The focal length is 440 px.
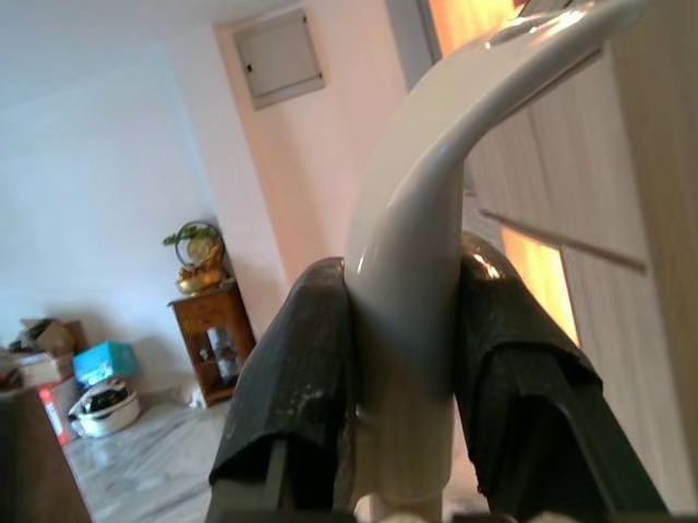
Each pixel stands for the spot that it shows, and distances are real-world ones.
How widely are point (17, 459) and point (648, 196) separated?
1.142m

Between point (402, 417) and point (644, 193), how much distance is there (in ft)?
2.085

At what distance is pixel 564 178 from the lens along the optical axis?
33.49 inches

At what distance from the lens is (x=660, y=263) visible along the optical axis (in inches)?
23.51

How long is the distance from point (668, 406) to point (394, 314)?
0.781 m

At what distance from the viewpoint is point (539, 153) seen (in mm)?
971

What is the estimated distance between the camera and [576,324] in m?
0.999

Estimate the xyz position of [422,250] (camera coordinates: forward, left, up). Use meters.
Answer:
(0.067, -0.011, 0.001)

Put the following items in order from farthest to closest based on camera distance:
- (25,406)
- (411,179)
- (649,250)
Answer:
1. (25,406)
2. (649,250)
3. (411,179)

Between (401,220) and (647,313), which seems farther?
(647,313)

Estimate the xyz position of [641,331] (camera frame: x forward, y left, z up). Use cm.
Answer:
(68.5, -45.8, -12.0)

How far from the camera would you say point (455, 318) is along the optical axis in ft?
0.246

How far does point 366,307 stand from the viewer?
0.073 meters

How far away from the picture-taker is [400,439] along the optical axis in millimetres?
85

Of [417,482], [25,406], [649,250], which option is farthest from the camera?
[25,406]

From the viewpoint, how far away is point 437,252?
0.068m

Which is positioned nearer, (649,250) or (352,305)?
(352,305)

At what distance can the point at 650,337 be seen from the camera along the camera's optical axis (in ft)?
2.163

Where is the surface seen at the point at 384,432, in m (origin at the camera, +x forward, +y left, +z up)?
(0.083, -0.007, -0.033)

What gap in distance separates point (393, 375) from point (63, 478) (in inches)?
42.69

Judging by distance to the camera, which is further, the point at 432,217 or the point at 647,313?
the point at 647,313

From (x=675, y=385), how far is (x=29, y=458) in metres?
1.114
